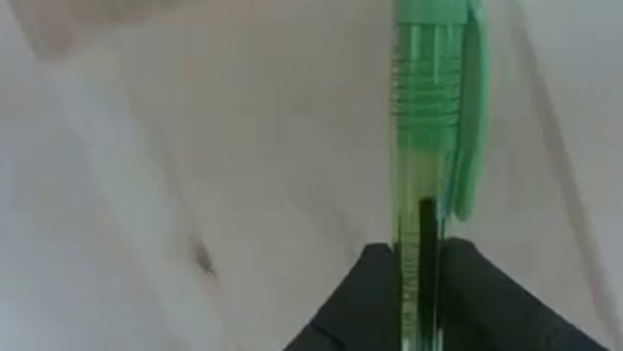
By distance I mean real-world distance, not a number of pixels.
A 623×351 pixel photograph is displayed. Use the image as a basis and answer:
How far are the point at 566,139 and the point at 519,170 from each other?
11 mm

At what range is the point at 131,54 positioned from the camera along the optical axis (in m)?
0.125

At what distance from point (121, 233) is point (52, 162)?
0.066 feet

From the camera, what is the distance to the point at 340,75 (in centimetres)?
12.2

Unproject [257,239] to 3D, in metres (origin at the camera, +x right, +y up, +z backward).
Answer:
(-0.011, -0.013, -0.134)

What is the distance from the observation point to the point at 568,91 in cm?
11.8

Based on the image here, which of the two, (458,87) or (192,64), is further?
(192,64)

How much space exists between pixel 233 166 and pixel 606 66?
0.074 m

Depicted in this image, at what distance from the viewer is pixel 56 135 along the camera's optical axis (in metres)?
0.132

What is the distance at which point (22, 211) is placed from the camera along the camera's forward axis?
13.8 cm

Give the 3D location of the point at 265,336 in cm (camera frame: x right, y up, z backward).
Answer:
(-1.0, -3.5, -14.1)

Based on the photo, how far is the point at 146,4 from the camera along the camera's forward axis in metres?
0.122

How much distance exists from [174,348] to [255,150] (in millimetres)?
50

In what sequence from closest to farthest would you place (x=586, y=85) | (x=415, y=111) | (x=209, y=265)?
(x=415, y=111), (x=586, y=85), (x=209, y=265)

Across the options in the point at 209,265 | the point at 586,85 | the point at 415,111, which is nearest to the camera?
the point at 415,111

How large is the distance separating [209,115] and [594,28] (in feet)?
0.244

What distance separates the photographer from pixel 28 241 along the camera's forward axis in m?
0.140

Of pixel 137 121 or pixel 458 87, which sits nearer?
pixel 458 87

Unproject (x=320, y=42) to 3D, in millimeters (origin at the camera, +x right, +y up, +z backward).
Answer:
(2, 25, -120)

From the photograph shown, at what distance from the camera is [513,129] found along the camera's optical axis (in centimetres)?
12.1

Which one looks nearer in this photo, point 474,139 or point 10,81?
point 474,139

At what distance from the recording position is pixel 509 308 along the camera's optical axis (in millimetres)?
79

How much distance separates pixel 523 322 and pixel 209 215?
0.075 m
